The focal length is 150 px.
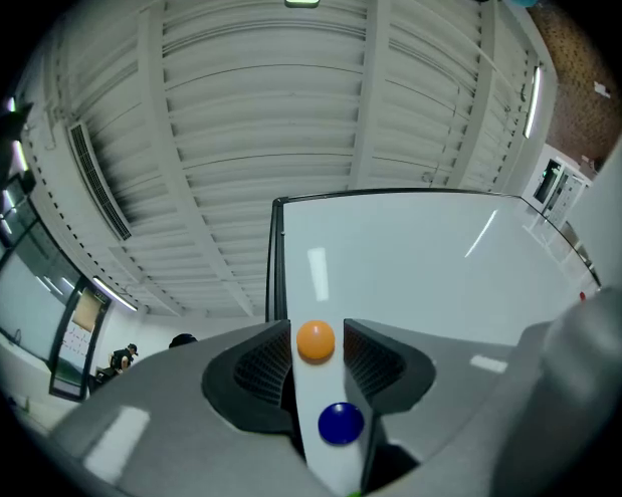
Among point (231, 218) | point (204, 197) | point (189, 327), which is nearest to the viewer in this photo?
point (204, 197)

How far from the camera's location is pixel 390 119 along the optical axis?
101.9 cm

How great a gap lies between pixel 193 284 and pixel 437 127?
389.9cm

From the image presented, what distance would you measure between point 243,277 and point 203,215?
1134 mm

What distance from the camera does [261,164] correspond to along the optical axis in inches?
46.65

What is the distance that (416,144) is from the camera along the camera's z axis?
118.9 cm

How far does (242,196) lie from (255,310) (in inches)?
94.24

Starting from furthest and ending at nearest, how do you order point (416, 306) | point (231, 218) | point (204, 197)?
1. point (231, 218)
2. point (204, 197)
3. point (416, 306)

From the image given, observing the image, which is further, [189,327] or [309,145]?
[189,327]

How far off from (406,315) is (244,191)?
5.022ft

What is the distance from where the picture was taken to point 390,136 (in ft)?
3.699

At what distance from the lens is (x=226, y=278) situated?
2064mm

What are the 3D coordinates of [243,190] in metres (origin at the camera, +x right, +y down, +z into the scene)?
(-0.638, -0.549, 1.322)

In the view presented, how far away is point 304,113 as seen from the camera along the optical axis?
0.955 metres

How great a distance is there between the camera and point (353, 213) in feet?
0.637

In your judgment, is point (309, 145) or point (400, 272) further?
point (309, 145)

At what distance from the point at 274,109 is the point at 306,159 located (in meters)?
0.483

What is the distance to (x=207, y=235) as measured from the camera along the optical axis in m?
1.533

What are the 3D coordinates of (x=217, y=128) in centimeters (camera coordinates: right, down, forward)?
(-74.6, -95.0, 90.4)

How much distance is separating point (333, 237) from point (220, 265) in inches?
82.65

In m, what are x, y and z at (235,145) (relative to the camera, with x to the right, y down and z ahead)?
(-0.623, -0.846, 1.033)

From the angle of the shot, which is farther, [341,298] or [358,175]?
[358,175]

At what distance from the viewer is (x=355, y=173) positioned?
1.266m
